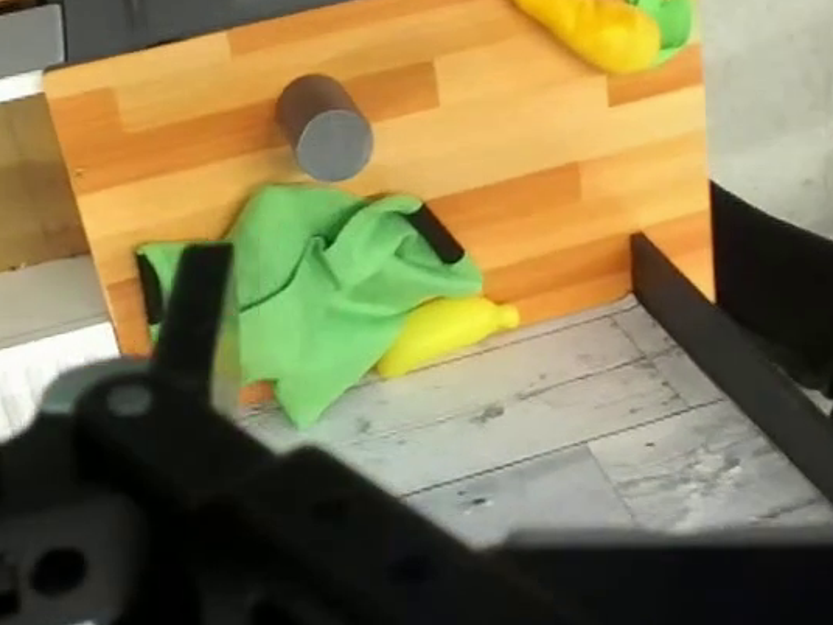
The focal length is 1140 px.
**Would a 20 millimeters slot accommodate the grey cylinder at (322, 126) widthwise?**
No

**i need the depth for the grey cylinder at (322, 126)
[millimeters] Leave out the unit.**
619

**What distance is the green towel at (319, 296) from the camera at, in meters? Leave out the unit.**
0.69

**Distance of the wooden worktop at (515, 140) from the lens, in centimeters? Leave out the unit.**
72

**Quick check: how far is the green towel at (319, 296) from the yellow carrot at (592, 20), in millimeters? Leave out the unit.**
229

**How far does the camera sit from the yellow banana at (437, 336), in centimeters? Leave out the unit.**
72

